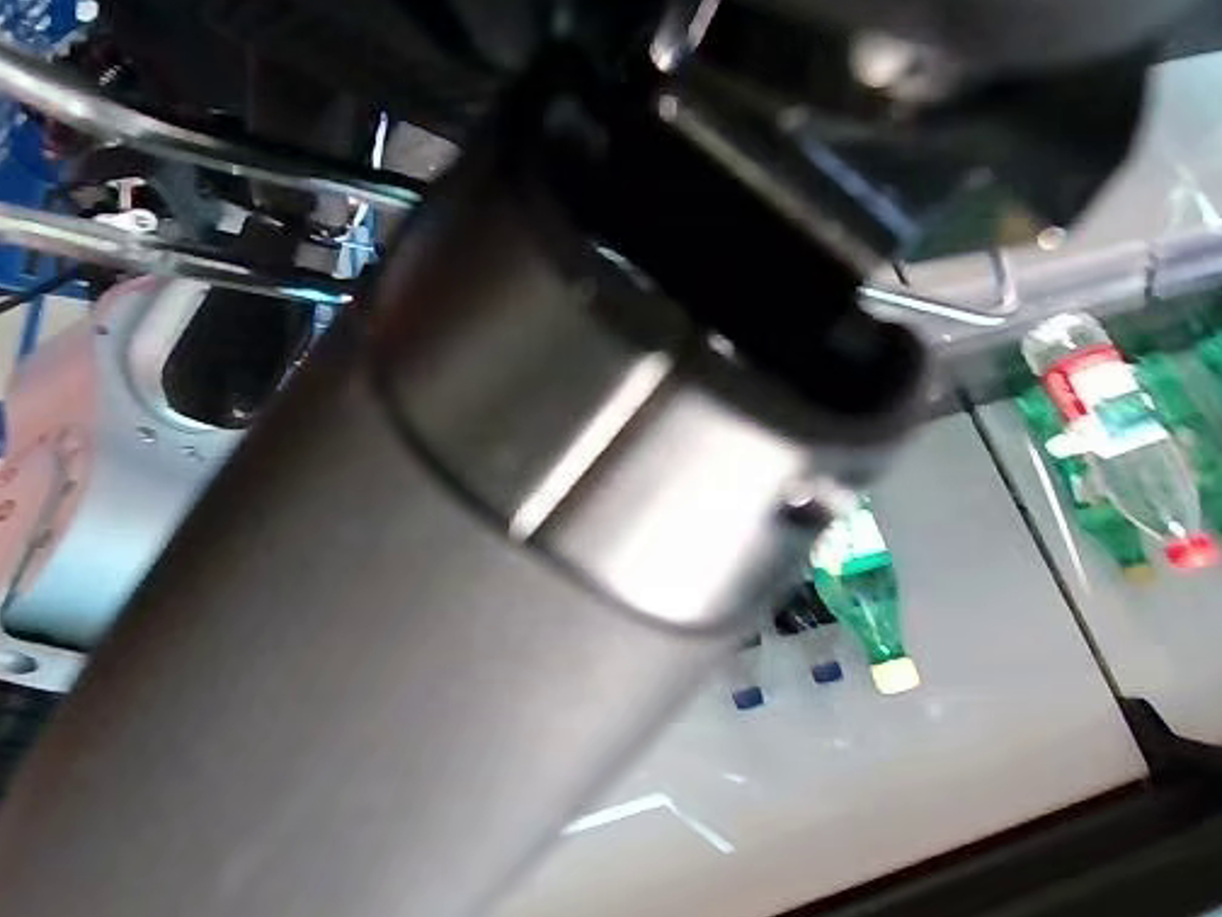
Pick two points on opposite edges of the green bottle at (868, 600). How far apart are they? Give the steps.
Real size ≈ 4.7 cm
Edges: (836, 615), (895, 589)
Size in the image = √((895 − 836)² + (615 − 589)²) = 64 px
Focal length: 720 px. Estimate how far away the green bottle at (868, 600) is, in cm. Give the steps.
Depth = focal length × real size / size in the image = 720 × 4.7 / 64 = 52.9 cm
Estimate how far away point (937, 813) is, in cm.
67.3
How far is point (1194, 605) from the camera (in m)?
0.750
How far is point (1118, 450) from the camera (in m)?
0.583
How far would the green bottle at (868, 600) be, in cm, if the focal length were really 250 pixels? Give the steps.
Depth = focal length × real size / size in the image = 250 × 4.7 / 64 = 18.4 cm
